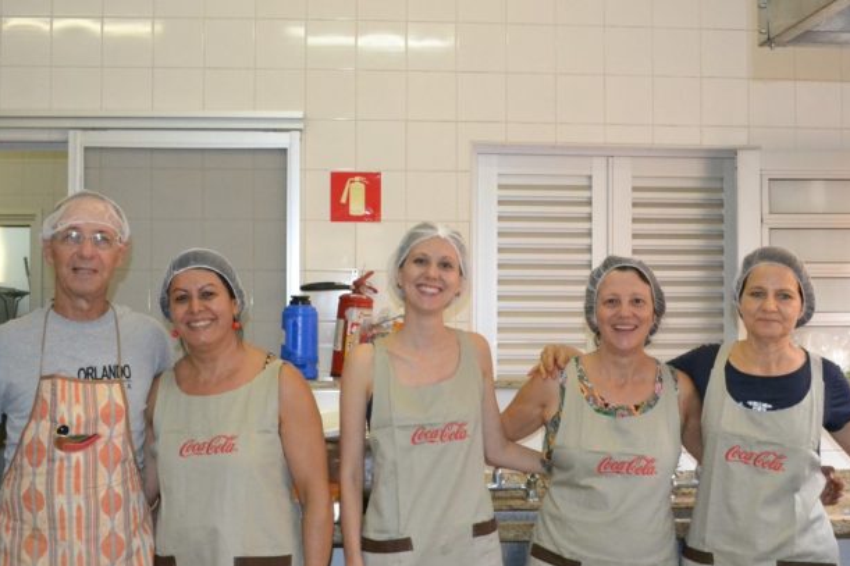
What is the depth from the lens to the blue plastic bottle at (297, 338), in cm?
429.3
